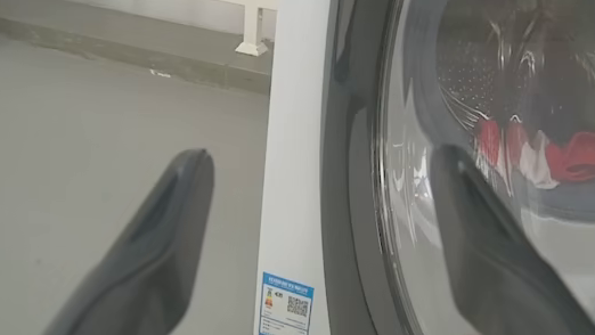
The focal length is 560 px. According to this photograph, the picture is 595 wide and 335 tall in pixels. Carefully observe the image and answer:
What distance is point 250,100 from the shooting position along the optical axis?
4.554 ft

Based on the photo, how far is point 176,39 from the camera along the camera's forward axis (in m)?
1.50

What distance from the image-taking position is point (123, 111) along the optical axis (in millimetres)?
1313

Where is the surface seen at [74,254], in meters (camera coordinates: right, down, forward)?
(-0.366, 0.144, 0.941)

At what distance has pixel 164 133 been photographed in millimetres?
1238

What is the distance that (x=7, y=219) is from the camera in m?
1.01

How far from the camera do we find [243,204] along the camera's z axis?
105.2cm

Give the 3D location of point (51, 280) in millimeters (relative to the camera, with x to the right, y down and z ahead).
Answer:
(-381, 176, 891)

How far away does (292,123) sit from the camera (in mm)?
599

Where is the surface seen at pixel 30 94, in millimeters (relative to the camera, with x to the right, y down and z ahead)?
(-656, -180, 1369)

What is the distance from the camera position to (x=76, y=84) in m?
1.40

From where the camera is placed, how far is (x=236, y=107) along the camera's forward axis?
4.472 ft
